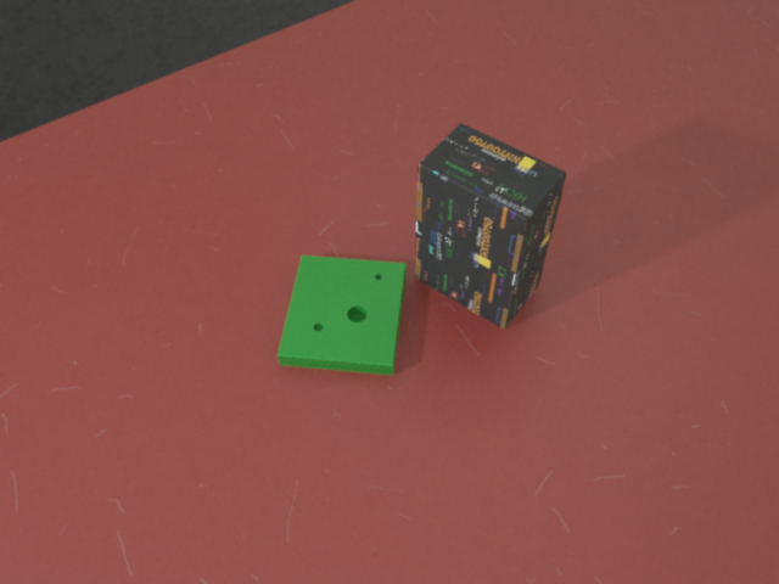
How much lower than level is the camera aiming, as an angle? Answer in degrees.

54 deg.

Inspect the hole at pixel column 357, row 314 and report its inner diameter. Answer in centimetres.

1.1cm.

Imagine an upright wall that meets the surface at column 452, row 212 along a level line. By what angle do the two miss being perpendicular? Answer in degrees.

90 deg.

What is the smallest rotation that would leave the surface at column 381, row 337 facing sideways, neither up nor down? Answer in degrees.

90 deg.

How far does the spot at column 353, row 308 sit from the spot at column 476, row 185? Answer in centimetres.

9.9cm.

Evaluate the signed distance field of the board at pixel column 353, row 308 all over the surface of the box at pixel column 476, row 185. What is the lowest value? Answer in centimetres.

0.5cm.

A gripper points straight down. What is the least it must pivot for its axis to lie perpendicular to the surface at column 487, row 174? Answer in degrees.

0 deg.

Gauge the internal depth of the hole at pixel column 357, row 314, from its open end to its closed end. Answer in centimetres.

0.7cm.

